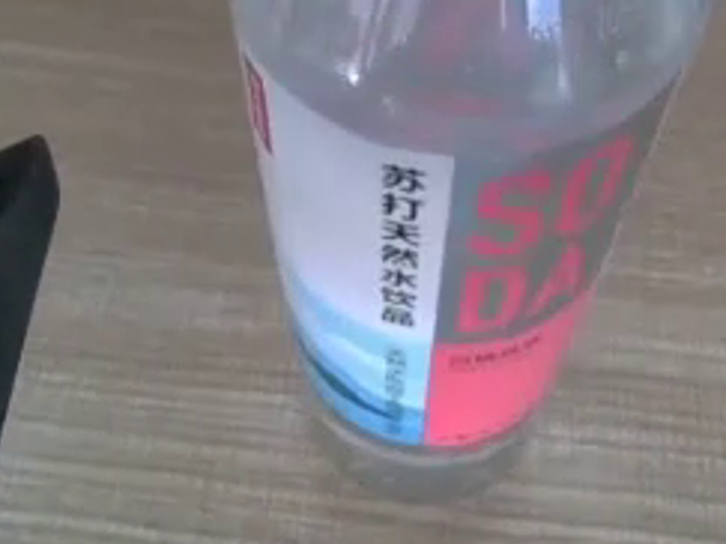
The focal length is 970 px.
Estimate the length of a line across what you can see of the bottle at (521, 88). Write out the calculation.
Real size ≈ 4.8 cm
Endpoints: (246, 82), (673, 92)
Apparent size = √((673 - 246)² + (92 - 82)²) = 427 px
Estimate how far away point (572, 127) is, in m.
0.10
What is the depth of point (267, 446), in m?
0.23
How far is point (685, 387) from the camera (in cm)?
24.0
